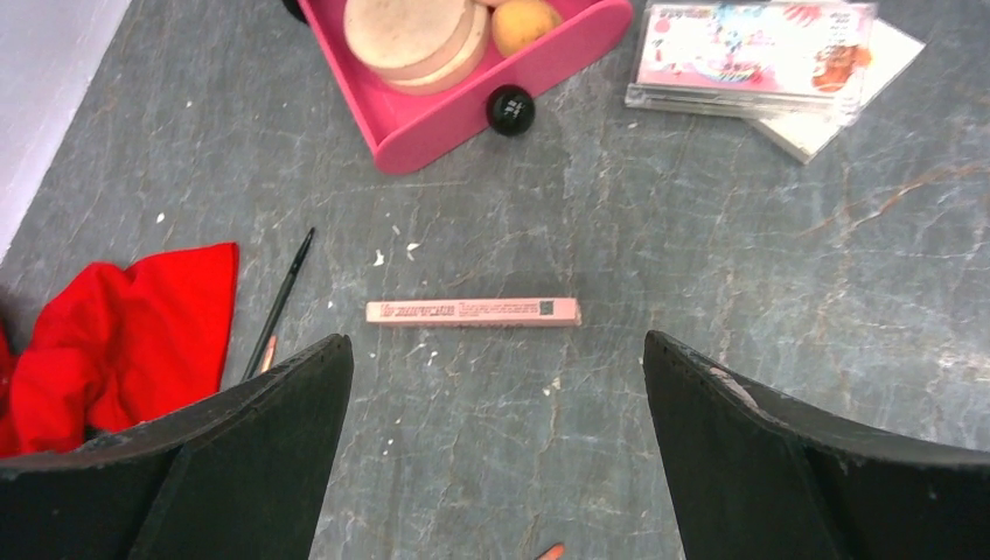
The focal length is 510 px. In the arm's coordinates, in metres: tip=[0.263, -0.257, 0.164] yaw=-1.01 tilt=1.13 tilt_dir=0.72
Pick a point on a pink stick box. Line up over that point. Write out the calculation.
Pink stick box: pixel (514, 312)
Where the gripper would land: (581, 369)
Error right in the image ≈ -0.033 m
Error up in the image ≈ 0.032 m
Image right, in the arm's axes = (cos(yaw), sin(yaw)) = (cos(-1.01), sin(-1.01)) = (0.532, -0.847)
Image up, in the arm's axes = (-sin(yaw), cos(yaw)) = (0.847, 0.532)
Move = error right · image right + error up · image up = -0.033 · (0.532, -0.847) + 0.032 · (0.847, 0.532) = (0.010, 0.045) m
Target = tip + move = (0.263, -0.257) + (0.010, 0.045) = (0.273, -0.212) m
Distance to move = √(0.010² + 0.045²) = 0.046 m
Lined up to begin with (within 0.02 m)? 0.046 ≥ 0.02, so no
